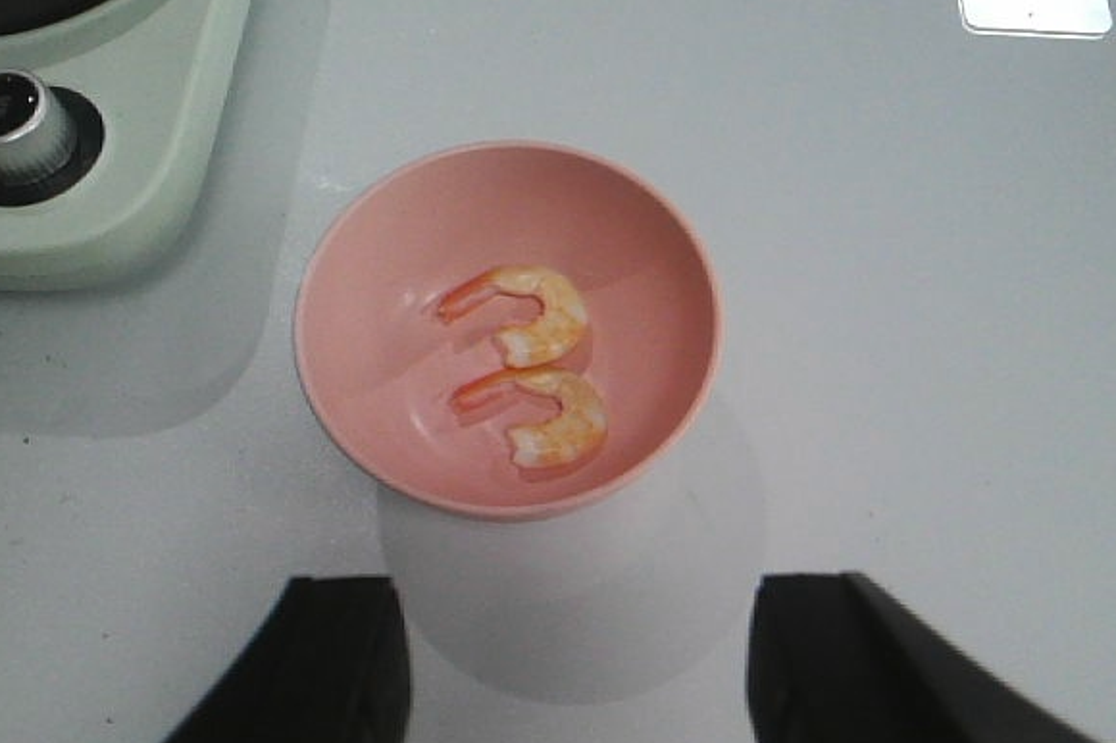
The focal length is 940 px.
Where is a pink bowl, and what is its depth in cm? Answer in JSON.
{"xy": [470, 210], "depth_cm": 34.0}
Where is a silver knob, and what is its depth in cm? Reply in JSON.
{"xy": [4, 114], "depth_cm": 30.5}
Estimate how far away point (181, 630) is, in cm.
31.8
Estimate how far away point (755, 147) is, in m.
0.401
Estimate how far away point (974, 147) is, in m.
0.402
